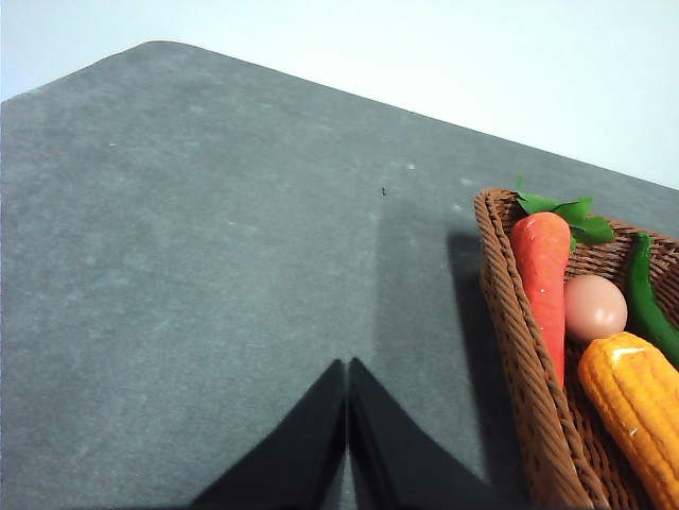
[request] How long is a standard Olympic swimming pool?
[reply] 50 metres
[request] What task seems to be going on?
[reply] A gripper may be about to pick items from, or place them into, a container, though it holds nothing visible yet.
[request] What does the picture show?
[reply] A brown woven basket of what look like toy vegetables and an egg sits at the right of a dark grey surface, with a dark gripper at the bottom.
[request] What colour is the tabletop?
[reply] Dark grey
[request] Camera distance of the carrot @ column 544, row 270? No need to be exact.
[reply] 32 centimeters
